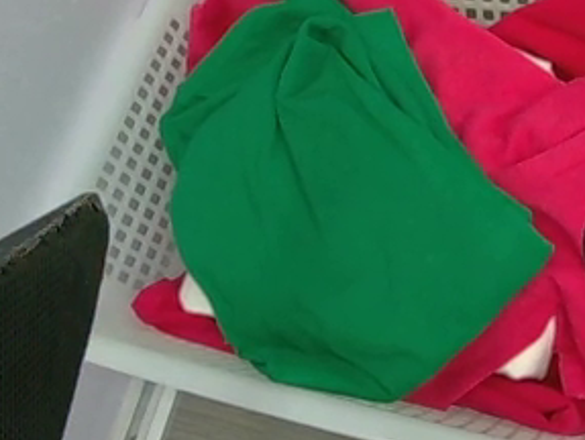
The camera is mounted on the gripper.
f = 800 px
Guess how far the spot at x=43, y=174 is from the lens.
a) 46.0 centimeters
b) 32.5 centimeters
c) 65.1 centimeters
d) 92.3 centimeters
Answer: a) 46.0 centimeters
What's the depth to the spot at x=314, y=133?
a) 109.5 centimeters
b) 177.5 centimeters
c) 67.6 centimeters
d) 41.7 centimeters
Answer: d) 41.7 centimeters
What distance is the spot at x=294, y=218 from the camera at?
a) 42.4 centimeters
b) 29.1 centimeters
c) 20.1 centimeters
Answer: a) 42.4 centimeters
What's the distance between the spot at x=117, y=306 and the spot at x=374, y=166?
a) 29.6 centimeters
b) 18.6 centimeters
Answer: b) 18.6 centimeters
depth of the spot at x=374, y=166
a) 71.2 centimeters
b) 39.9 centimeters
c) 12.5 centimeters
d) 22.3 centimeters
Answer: b) 39.9 centimeters
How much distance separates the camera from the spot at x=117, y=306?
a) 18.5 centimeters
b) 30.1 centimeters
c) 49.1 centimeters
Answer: c) 49.1 centimeters
